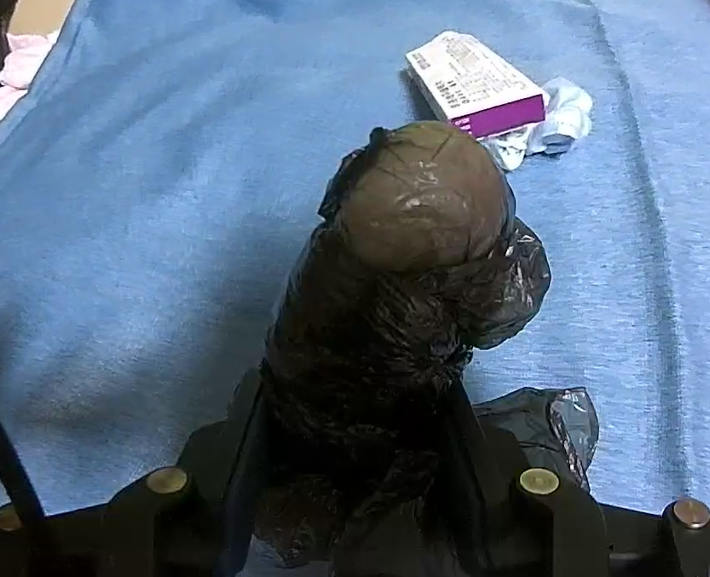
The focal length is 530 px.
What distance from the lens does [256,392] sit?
10.8 centimetres

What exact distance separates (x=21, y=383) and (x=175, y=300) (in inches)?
3.82

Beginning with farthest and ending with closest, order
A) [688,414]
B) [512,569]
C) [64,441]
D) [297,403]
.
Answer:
[64,441] > [688,414] > [297,403] > [512,569]

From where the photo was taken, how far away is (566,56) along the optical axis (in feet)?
0.972

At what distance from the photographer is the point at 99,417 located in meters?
0.215

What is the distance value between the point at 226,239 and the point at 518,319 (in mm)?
202

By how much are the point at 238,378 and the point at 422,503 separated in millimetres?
135

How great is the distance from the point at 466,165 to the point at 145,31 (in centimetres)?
46.2

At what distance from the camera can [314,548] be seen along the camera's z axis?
0.342 feet

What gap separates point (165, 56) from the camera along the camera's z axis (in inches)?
15.59

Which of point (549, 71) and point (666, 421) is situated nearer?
point (666, 421)

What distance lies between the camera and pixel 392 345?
0.292 feet

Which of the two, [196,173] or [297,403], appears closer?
[297,403]

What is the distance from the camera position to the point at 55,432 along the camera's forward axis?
21.1cm

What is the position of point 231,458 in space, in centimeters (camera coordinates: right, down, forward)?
(-2.1, 3.0, 8.6)

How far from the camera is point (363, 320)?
0.088 metres

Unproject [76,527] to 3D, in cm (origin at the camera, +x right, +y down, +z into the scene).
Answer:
(-4.3, 3.9, 6.8)

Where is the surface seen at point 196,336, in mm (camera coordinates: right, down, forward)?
(-73, 23, 234)

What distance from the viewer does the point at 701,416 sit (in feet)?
0.532

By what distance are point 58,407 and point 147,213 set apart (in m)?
0.123

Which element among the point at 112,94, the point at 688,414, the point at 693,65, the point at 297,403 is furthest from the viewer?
the point at 112,94

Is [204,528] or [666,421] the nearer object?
[204,528]

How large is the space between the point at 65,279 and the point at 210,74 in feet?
0.632
